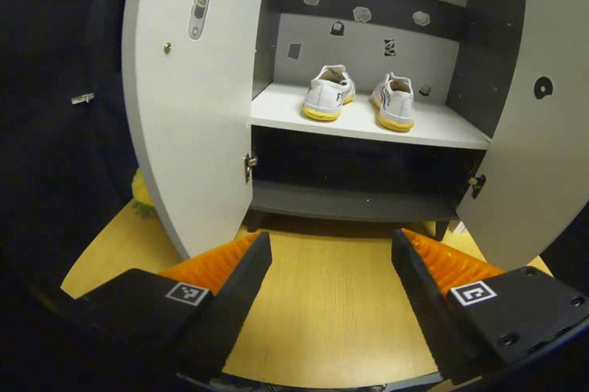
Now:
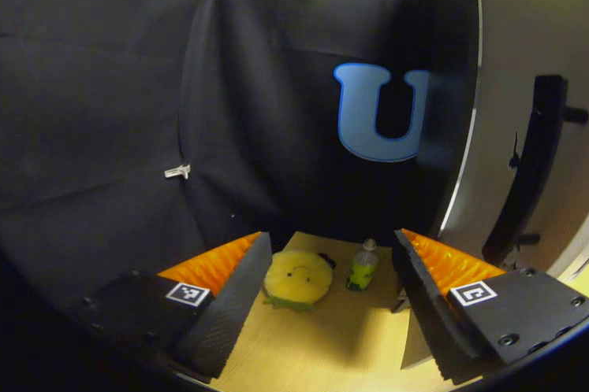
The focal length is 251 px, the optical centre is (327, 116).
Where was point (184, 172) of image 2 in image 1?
[87, 99]
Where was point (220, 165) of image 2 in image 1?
[115, 91]
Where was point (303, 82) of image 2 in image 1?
hidden
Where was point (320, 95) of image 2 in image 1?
hidden
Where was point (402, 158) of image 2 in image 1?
hidden
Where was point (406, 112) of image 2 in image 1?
hidden
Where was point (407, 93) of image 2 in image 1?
hidden
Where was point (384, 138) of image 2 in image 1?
hidden
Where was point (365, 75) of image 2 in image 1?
out of view
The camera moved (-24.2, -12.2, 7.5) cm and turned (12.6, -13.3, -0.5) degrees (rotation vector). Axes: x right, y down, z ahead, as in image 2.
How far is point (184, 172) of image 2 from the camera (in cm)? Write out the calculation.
Same point in image 1: (87, 99)
Lens distortion: too large to triangulate
Depth by eye ≈ 67.5 cm
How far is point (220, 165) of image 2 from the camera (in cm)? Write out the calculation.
Same point in image 1: (115, 91)
Lens distortion: too large to triangulate
Depth by eye ≈ 74.8 cm
